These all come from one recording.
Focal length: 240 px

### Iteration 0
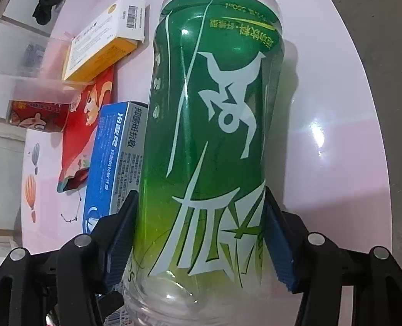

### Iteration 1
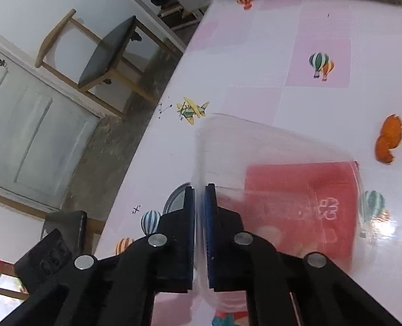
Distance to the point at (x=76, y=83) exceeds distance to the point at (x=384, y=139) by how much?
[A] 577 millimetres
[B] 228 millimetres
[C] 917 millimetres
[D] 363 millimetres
[C]
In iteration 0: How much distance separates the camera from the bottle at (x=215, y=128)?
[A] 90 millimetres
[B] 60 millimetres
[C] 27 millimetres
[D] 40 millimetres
[A]
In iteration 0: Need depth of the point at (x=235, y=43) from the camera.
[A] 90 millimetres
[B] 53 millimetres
[A]
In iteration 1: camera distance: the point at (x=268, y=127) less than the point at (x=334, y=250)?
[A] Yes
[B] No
[B]
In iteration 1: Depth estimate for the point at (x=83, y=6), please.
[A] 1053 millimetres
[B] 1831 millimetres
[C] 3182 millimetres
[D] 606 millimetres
[A]
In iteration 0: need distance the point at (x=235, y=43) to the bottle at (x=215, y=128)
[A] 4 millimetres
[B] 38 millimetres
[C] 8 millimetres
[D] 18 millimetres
[B]
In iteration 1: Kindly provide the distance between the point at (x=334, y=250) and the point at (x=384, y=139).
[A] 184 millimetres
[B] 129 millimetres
[B]
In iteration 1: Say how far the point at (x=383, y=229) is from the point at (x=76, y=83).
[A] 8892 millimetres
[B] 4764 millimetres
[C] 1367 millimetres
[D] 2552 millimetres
[C]
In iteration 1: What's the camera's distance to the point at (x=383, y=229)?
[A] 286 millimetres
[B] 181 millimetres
[B]
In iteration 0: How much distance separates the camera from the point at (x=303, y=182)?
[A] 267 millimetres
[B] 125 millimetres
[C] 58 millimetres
[B]
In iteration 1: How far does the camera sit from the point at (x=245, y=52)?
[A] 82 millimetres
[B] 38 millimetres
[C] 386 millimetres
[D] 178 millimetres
[C]
